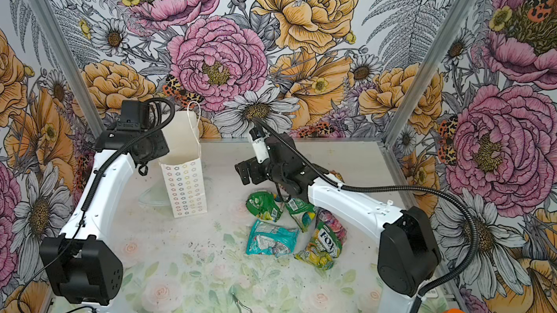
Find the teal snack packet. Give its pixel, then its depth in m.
(265, 238), 0.903 m
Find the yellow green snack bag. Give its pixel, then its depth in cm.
(328, 237), 85.0 cm
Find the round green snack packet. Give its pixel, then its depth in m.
(261, 204), 0.971 m
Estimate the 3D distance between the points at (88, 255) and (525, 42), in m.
1.02
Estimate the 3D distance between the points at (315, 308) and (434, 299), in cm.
33.8
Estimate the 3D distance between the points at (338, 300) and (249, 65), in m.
0.78
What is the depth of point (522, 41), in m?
0.70
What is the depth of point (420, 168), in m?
1.08
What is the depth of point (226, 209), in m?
1.03
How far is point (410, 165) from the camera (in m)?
1.14
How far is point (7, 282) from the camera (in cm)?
74.3
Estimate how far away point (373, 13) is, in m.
0.90
